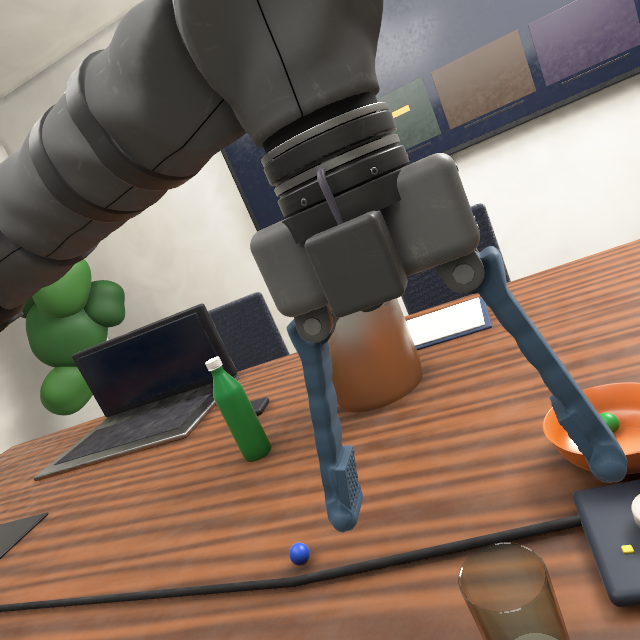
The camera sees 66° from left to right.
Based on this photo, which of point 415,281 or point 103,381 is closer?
point 103,381

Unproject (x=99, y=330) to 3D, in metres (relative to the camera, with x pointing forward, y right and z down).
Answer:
(3.413, -1.519, 0.072)

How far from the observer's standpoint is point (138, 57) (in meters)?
0.218

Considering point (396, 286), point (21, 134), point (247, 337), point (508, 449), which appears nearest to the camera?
point (396, 286)

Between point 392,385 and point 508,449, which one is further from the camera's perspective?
point 392,385

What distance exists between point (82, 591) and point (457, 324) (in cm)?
102.0

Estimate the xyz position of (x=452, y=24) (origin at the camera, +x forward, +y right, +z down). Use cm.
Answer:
(308.8, 82.6, -184.2)

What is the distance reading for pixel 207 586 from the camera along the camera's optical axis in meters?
0.723

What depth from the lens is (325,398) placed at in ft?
0.863

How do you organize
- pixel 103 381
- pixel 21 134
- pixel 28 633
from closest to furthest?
pixel 28 633
pixel 103 381
pixel 21 134

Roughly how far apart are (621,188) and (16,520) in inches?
145.13

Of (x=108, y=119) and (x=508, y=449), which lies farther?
(x=508, y=449)

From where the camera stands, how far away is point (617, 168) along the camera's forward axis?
3.237 metres

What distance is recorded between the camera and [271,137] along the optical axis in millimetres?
214

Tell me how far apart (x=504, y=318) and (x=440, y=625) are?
44.4 centimetres

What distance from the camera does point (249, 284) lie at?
162.17 inches

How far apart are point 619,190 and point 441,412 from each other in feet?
10.130

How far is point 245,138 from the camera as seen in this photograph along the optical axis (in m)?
3.615

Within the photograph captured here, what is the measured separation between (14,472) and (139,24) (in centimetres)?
204.6

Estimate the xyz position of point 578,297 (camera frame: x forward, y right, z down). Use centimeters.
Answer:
(119.7, 62.4, -5.4)

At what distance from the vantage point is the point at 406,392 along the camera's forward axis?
1080 millimetres

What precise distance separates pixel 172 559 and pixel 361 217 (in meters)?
0.845

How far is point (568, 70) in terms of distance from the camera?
9.915ft
